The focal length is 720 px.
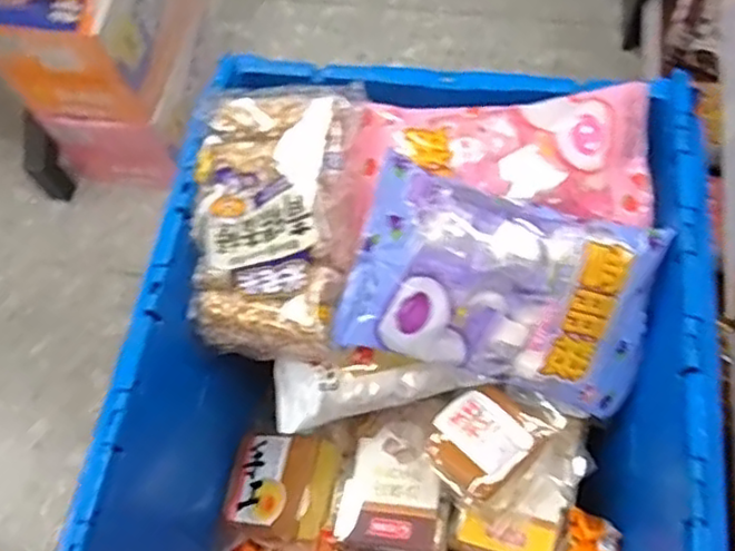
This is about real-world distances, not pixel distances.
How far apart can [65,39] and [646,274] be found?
114.3 centimetres

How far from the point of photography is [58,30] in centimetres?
131.0

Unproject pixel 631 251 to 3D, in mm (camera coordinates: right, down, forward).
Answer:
(194, -18, 519)

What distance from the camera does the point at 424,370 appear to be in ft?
1.906

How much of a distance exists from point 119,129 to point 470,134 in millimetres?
1132

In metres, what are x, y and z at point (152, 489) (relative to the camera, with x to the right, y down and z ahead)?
(-0.175, 0.175, 0.593)

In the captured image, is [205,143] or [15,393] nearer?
[205,143]

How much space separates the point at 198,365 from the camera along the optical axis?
60.0cm

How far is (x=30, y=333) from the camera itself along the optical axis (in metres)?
1.555

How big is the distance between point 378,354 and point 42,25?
1.051m

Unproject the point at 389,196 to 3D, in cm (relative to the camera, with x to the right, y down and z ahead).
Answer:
(1.6, -5.7, 52.2)

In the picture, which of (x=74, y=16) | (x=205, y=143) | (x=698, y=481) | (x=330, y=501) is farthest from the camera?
(x=74, y=16)

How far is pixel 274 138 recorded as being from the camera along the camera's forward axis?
0.579 m

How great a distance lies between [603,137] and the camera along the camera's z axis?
1.853 ft

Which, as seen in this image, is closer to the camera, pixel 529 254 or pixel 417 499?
pixel 529 254

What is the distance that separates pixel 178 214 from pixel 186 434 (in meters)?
0.188

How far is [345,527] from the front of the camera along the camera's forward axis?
61.4cm

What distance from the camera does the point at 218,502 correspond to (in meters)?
0.648

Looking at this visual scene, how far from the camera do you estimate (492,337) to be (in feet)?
1.771

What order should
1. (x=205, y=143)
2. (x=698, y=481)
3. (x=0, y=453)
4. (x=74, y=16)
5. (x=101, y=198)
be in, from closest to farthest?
1. (x=698, y=481)
2. (x=205, y=143)
3. (x=74, y=16)
4. (x=0, y=453)
5. (x=101, y=198)

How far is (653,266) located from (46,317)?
4.476 feet

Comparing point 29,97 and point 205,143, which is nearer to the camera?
point 205,143

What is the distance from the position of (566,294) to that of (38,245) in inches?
56.56
